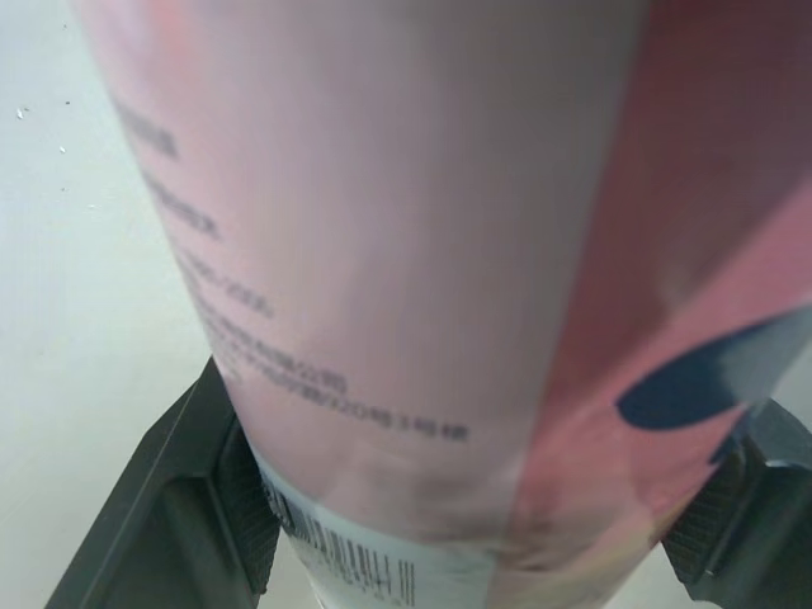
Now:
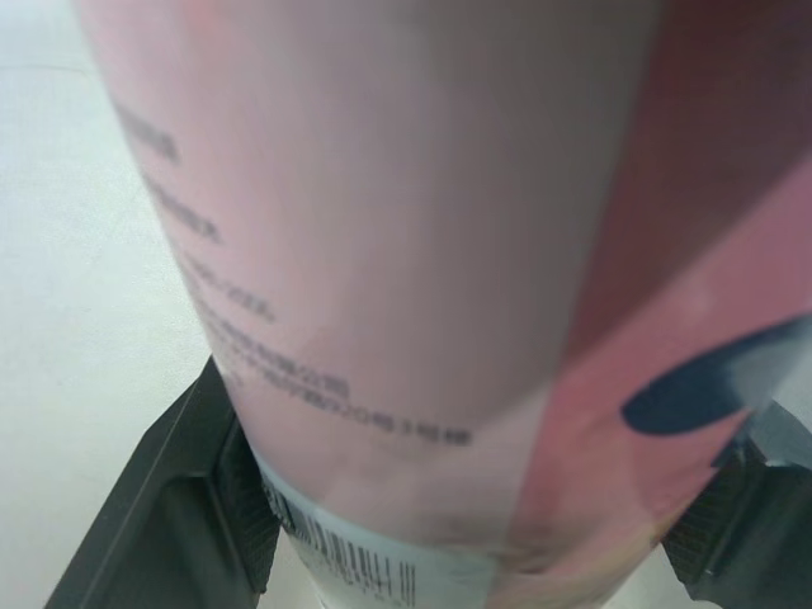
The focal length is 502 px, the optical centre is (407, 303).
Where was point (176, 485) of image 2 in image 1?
on the gripper
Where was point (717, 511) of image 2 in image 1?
on the gripper
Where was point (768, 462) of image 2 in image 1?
on the gripper
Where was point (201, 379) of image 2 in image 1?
on the gripper
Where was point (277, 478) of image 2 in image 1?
on the gripper
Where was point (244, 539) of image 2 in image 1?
on the gripper
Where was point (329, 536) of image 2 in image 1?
on the gripper
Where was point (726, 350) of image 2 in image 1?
on the gripper
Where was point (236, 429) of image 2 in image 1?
on the gripper
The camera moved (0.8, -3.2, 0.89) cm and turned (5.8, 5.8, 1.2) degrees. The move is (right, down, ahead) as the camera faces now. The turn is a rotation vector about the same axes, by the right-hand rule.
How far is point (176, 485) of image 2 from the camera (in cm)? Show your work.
In image 1: it moves with the camera, so can't triangulate
Depth by eye ~ 5.8 cm
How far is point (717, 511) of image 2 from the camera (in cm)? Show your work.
In image 1: it moves with the camera, so can't triangulate
Depth by eye ~ 6.2 cm
